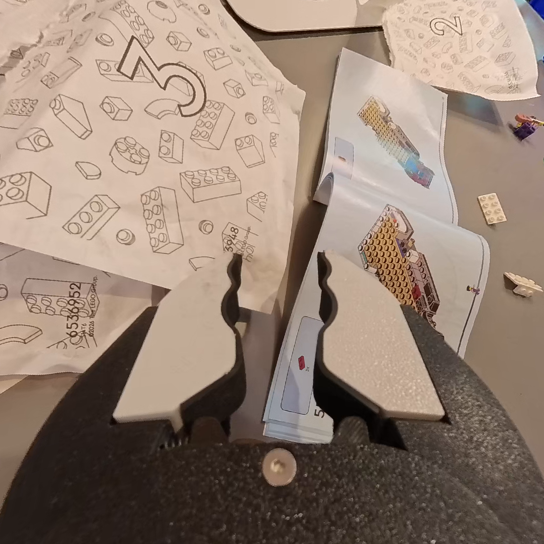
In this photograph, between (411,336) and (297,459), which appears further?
(411,336)

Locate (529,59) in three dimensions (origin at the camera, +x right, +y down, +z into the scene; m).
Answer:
(0.296, -0.244, 0.316)

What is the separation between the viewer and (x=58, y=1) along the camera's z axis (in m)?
0.164

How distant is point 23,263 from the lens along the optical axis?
128mm

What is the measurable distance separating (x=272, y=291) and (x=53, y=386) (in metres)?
0.114

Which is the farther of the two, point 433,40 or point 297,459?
point 433,40

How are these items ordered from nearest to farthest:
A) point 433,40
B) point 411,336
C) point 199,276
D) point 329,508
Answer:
point 329,508 → point 411,336 → point 199,276 → point 433,40

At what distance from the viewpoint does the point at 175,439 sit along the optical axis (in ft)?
0.213

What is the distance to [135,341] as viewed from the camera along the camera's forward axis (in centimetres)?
8.1

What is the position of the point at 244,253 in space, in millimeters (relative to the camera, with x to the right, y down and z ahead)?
(-14, -10, 153)

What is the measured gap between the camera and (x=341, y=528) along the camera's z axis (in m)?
0.042

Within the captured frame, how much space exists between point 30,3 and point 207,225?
17.0 centimetres

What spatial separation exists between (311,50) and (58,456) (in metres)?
0.355

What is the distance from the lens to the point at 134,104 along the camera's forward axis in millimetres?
132

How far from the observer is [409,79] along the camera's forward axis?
29.6 centimetres

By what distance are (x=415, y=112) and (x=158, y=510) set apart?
360 millimetres

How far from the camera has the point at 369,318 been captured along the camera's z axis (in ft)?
0.281

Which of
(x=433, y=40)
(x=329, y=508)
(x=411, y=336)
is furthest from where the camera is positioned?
(x=433, y=40)

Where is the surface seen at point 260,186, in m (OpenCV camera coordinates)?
(-0.006, -0.048, 0.159)

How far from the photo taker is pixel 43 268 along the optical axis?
128 millimetres

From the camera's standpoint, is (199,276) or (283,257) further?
(283,257)

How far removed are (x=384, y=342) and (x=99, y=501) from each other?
70mm

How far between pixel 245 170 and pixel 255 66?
7.7cm
